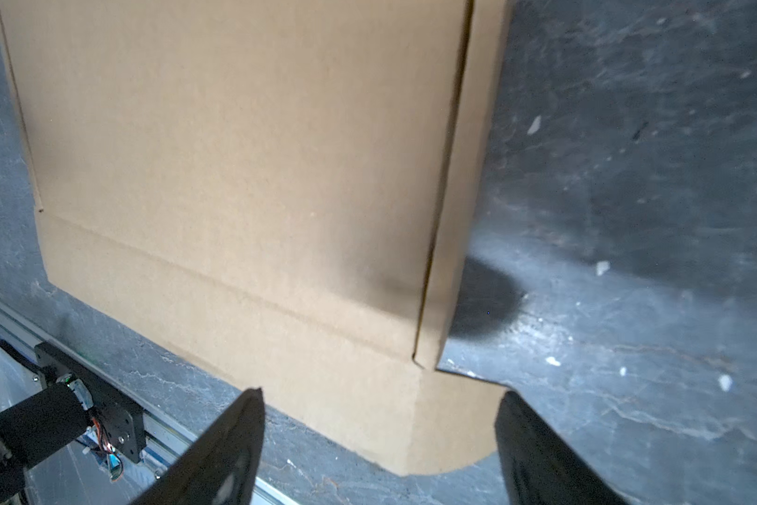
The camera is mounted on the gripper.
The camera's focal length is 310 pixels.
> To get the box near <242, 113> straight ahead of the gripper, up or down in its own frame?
up
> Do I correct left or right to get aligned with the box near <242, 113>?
left
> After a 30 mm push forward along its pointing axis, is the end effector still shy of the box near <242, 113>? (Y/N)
Y
